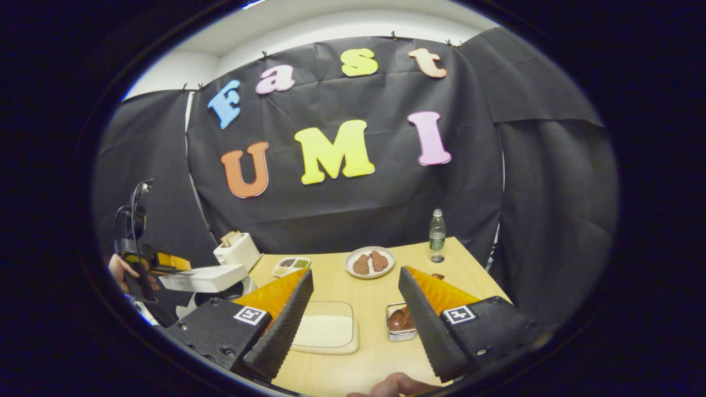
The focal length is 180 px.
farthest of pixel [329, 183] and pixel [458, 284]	pixel [329, 183]
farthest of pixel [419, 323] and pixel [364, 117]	pixel [364, 117]
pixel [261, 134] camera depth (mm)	771
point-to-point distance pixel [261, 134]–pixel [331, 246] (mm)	762
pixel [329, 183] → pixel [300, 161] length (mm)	191
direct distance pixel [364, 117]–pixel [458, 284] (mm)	898
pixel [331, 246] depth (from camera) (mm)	885
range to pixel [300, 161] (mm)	824
